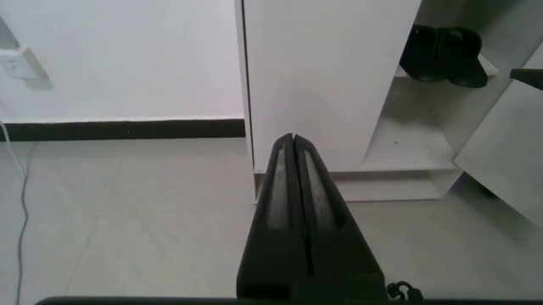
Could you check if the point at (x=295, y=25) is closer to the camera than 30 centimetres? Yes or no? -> No
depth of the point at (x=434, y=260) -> 60.8 centimetres
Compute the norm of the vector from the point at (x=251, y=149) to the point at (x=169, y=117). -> 34.7 centimetres
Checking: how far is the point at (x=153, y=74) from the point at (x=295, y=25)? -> 44.5 centimetres
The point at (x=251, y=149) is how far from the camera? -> 52.7 centimetres
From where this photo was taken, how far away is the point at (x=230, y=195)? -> 69.4 centimetres
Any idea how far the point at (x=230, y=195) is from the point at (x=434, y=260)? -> 49.6 centimetres
